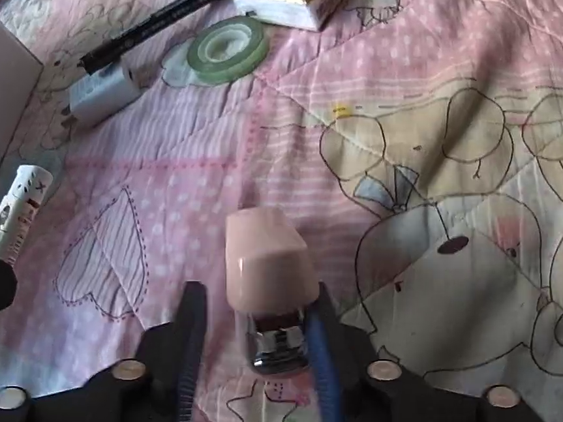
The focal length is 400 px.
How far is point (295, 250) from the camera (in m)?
0.105
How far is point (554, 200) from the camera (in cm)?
12.5
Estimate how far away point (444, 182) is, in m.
0.146
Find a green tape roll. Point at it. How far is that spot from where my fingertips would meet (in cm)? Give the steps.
Where the fingertips would meet: pixel (253, 300), depth ≈ 12.9 cm
Green tape roll: pixel (231, 47), depth ≈ 22.4 cm
Forward = object depth - fingertip depth = 22.4 - 12.9 = 9.5 cm
Right of the fingertips ≈ -1.2 cm
Down from the fingertips ≈ -11.9 cm
Distance = √(forward² + right² + down²) = √(9.5² + (-1.2)² + (-11.9)²) = 15.3 cm
